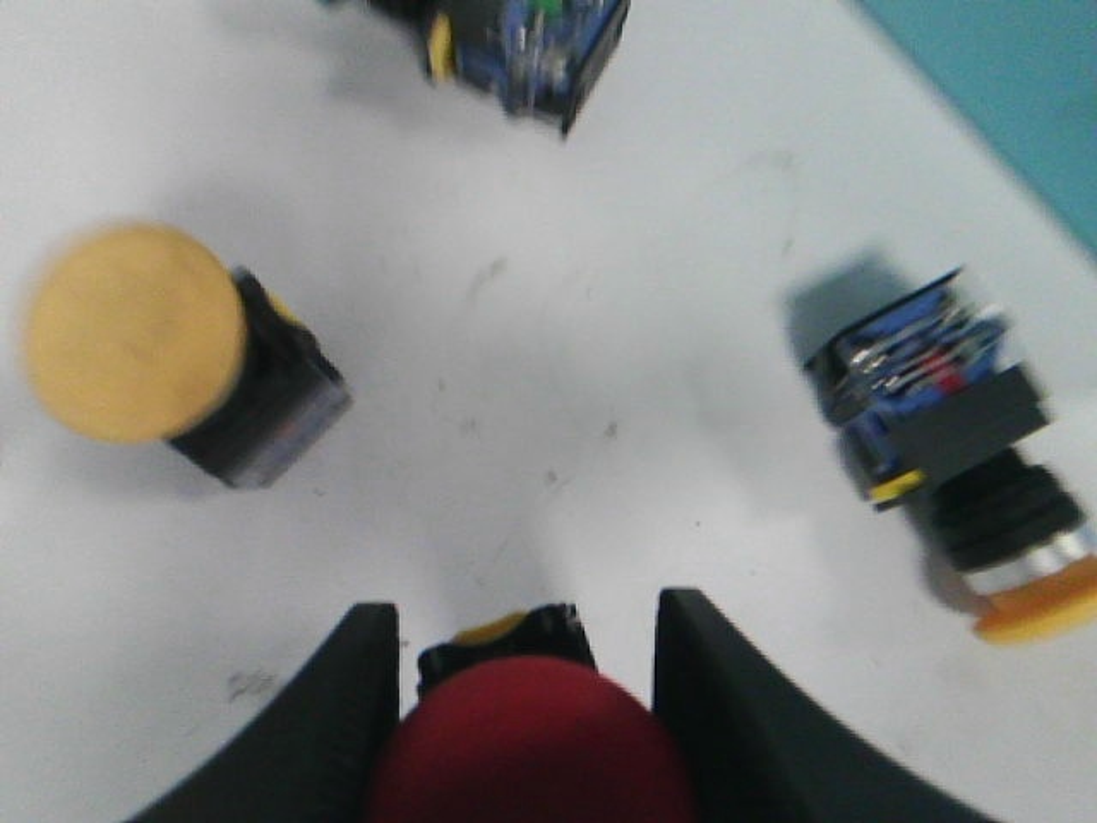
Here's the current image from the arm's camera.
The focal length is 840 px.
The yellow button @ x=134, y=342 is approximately 3.5 centimetres in width.
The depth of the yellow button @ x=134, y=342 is 14.0 centimetres.
